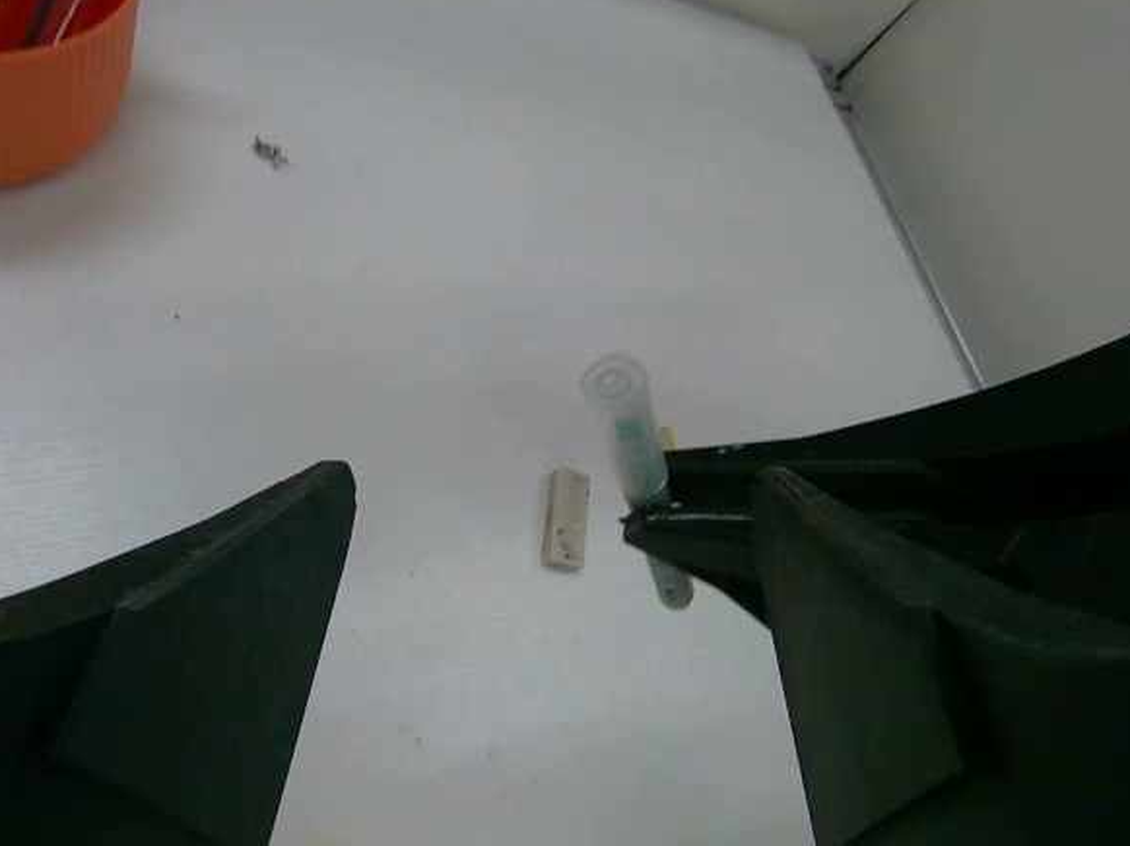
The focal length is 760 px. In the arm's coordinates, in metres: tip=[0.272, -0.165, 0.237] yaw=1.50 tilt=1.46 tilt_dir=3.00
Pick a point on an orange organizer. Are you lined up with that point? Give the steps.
Orange organizer: at (37, 103)
Where the gripper would land if lowered vertically: (280, 673)
Gap right in the picture: about -0.147 m
Gap up in the picture: about 0.182 m
Picture right, in the arm's axes = (cos(yaw), sin(yaw)) = (cos(1.50), sin(1.50)) = (0.071, 0.997)
Picture up, in the arm's axes = (-sin(yaw), cos(yaw)) = (-0.997, 0.071)
Move = gap right * picture right + gap up * picture up = -0.147 * (0.071, 0.997) + 0.182 * (-0.997, 0.071) = (-0.192, -0.134) m
Target = tip + move = (0.272, -0.165) + (-0.192, -0.134) = (0.080, -0.299) m
Distance to move = sqrt((-0.192)^2 + (-0.134)^2) = 0.234 m
Lined up (within 0.02 m)? 0.234 >= 0.02, so no
